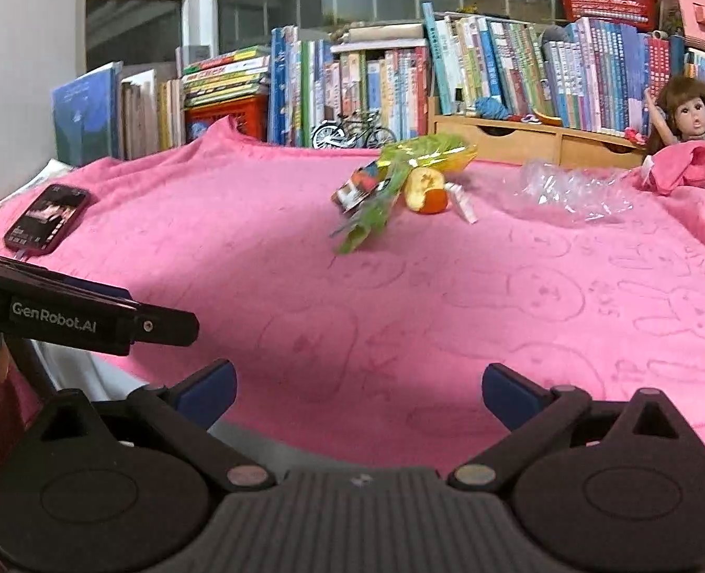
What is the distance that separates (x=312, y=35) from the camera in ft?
2.446

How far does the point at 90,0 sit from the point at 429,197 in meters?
1.014

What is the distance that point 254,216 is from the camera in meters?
0.434

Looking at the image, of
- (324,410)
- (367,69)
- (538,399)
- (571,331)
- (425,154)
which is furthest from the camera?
(367,69)

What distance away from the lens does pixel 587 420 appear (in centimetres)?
7.6

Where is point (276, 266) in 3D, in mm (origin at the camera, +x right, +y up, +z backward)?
(-64, 17, -320)

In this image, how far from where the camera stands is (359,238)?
33.7cm

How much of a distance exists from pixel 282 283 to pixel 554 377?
200mm

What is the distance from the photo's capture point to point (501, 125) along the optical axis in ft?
2.167

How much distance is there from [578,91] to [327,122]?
0.527m

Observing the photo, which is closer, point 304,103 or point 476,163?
point 476,163

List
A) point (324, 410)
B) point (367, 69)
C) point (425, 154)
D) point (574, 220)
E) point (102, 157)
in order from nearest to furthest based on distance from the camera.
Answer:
point (324, 410)
point (574, 220)
point (425, 154)
point (102, 157)
point (367, 69)

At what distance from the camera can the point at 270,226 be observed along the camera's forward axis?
1.328 ft

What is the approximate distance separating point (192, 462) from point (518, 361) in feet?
0.599

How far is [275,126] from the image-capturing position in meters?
0.821

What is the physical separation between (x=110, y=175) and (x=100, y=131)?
14.2 centimetres

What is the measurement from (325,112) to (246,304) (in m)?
0.661

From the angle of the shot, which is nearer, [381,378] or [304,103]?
[381,378]

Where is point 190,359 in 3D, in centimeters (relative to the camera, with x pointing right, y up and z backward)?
(-10.0, -4.6, -22.4)

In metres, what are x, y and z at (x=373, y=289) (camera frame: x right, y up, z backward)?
(0.015, -0.002, -0.278)

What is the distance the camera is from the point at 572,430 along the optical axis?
72mm

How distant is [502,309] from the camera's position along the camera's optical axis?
24.5cm

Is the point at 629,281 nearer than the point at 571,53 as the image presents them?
Yes
